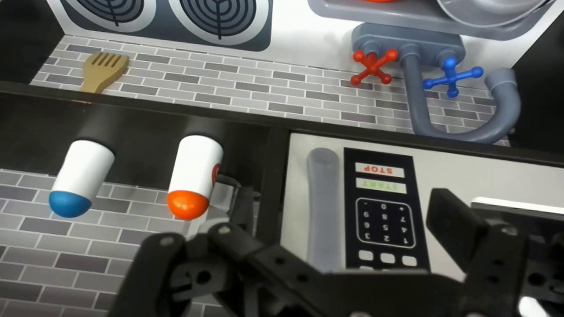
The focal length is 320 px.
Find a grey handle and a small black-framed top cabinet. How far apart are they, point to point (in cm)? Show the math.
Grey handle: at (324, 207), depth ≈ 17.3 cm
Small black-framed top cabinet: at (270, 184), depth ≈ 20.0 cm
Gap in the image plane ≈ 3.1 cm
Depth gap = 20.0 - 17.3 = 2.7 cm
Straight-line distance = √(gap in the image plane² + depth gap²) = √(3.1² + 2.7²) = 4.1 cm
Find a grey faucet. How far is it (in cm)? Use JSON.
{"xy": [416, 88], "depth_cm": 33.8}
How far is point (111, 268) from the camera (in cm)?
27.6
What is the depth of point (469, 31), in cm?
36.3
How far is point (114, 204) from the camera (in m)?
0.301
